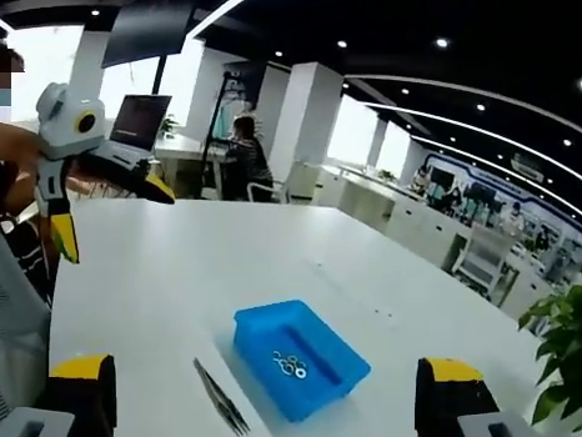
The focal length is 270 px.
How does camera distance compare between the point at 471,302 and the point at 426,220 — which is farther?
the point at 426,220

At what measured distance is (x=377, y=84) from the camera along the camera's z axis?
4515 mm

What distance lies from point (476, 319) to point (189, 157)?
2.299 m

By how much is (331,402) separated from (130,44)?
48.83 inches

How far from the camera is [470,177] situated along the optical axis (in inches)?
209.43

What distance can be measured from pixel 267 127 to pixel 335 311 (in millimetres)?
4823

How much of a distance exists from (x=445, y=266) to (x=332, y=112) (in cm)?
336.7

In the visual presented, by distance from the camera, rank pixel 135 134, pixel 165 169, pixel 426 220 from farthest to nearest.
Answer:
pixel 165 169 → pixel 426 220 → pixel 135 134

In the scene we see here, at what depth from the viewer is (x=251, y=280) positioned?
51.8cm

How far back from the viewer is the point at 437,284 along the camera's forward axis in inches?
30.82

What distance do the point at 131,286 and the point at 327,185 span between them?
10.969 ft

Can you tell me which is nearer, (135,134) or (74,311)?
(74,311)

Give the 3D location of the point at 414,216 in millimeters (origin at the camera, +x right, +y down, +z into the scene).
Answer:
(1302, -41, 2581)

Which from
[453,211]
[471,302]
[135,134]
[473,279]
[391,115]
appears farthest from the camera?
[391,115]

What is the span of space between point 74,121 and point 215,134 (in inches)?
76.44

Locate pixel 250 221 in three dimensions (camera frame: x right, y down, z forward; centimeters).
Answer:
(-13.1, 1.0, 84.7)

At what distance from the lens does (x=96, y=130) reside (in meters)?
0.226

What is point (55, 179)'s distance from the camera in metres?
0.191

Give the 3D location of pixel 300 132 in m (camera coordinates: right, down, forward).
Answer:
(0.173, -1.447, 4.300)

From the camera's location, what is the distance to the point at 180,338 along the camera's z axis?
315 millimetres

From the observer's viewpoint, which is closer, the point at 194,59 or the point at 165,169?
the point at 165,169

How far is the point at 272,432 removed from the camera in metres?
0.220

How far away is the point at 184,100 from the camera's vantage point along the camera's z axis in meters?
3.933
